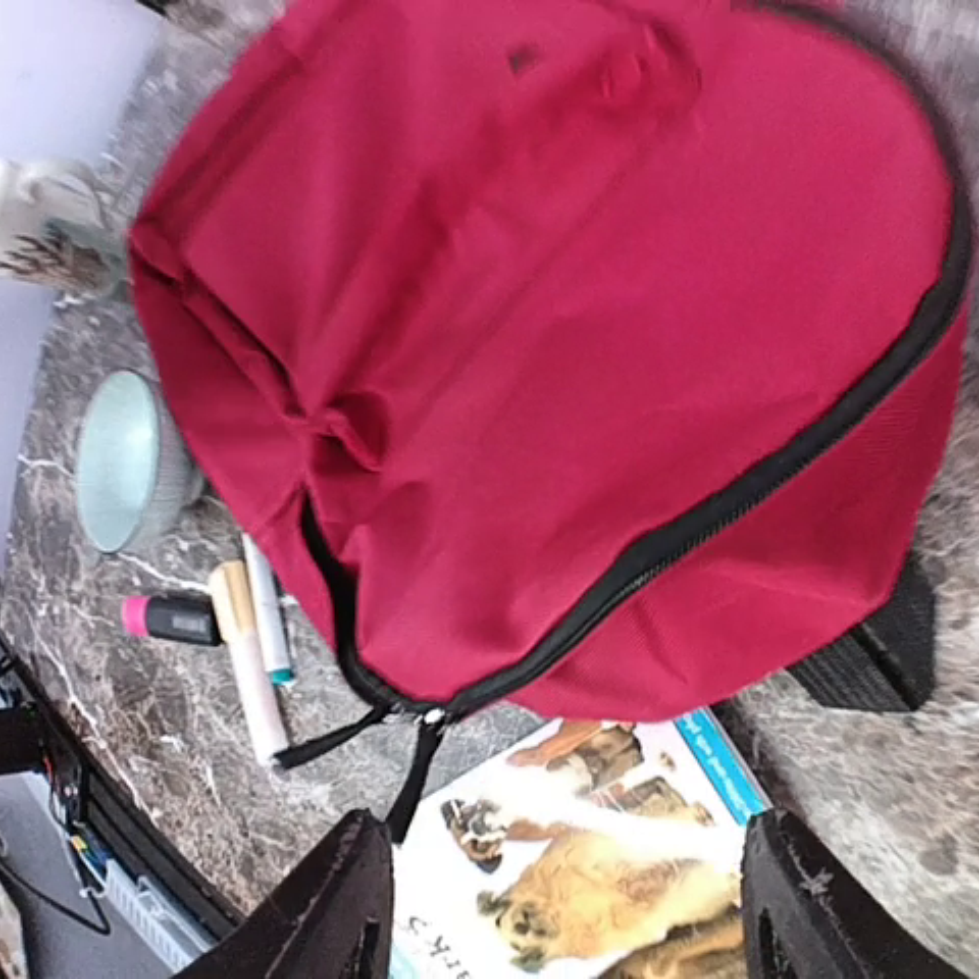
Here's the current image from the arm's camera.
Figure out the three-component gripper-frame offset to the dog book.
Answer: Right: 4 mm; down: 153 mm; forward: 103 mm
